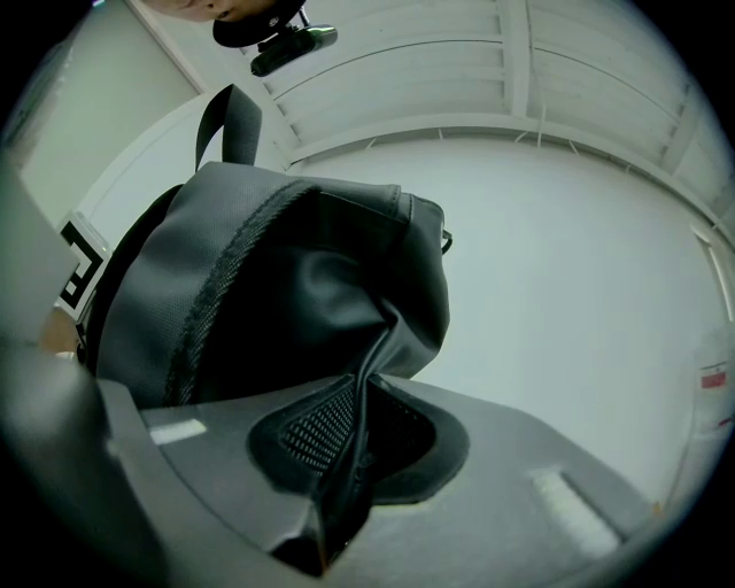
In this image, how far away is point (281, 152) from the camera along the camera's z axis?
47.91 inches

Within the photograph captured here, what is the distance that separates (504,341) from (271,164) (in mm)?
1907

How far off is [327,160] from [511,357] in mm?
1799

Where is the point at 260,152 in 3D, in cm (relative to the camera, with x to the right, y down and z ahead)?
(-87.5, -116.5, 106.3)

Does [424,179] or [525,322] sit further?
[424,179]

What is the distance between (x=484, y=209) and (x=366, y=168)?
807 millimetres

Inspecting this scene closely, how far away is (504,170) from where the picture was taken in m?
0.668

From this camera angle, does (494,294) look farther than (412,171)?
No

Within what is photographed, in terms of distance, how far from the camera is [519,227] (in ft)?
1.745

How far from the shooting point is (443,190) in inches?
28.76

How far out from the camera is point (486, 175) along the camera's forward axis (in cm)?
69.1

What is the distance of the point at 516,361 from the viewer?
15.12 inches

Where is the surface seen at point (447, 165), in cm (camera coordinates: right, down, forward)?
(46.1, -72.2, 80.2)

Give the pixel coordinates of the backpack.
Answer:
(276, 310)

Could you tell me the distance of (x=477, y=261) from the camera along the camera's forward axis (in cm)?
54.4

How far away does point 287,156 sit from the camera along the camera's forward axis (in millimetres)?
1269

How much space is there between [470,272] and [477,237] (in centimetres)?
16.6

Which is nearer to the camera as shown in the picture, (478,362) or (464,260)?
(478,362)
